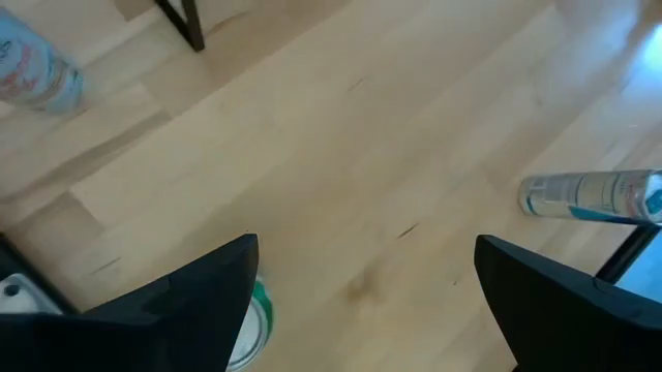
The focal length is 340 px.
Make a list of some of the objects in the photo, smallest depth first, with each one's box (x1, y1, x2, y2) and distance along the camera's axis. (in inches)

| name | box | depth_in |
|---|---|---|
| green and white can | [227, 277, 274, 371] | 8.6 |
| clear plastic bottle | [0, 8, 83, 113] | 8.9 |
| black metal frame | [154, 0, 205, 52] | 11.6 |
| black metal frame | [595, 225, 661, 284] | 18.5 |

